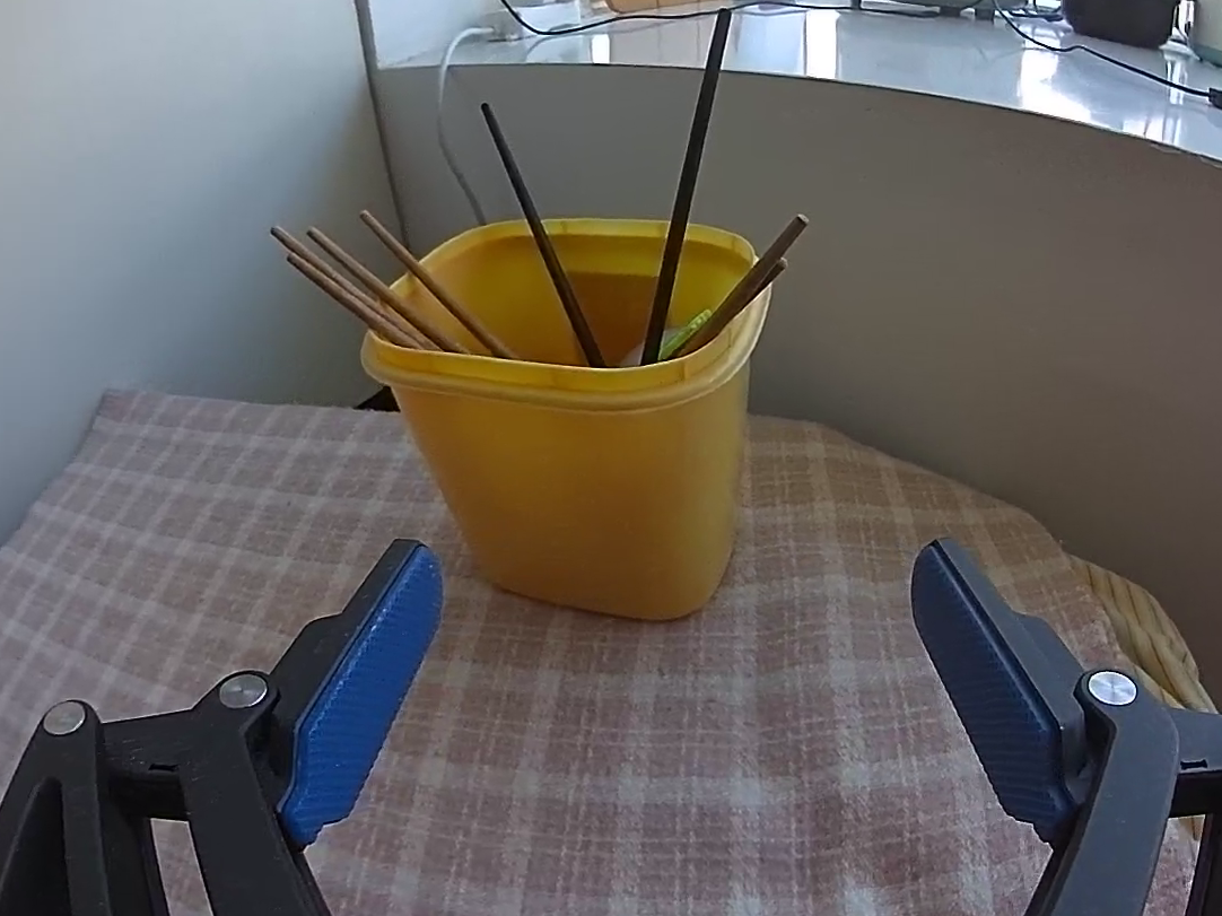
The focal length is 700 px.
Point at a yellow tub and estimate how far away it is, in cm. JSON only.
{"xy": [595, 468], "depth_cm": 22.6}
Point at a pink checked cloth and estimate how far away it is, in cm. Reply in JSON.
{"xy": [691, 795], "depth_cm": 21.5}
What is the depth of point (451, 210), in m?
0.581
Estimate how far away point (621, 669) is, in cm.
26.6
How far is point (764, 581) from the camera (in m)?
0.301
